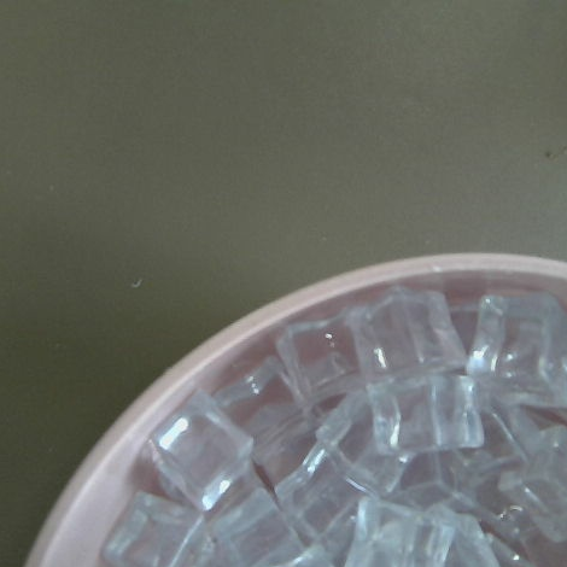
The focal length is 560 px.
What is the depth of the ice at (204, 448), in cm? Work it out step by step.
Real span ≈ 2.4 cm
Opposite edges: (170, 482), (231, 422)
Span in the image = √((231 − 170)² + (482 − 422)²) = 86 px
Distance from the camera = focal length × real span ÷ span in the image = 560 × 2.4 ÷ 86 = 15.6 cm
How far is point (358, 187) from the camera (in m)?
0.215
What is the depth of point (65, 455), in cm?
20.5
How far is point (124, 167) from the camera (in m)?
0.202
